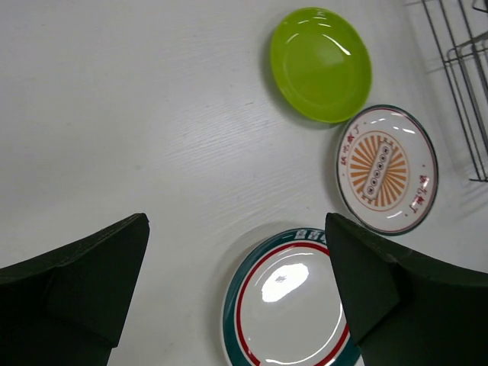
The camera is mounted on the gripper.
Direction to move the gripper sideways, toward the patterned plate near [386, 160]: right.
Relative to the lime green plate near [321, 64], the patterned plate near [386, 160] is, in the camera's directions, 0.10 m to the right, 0.12 m down and 0.02 m forward.
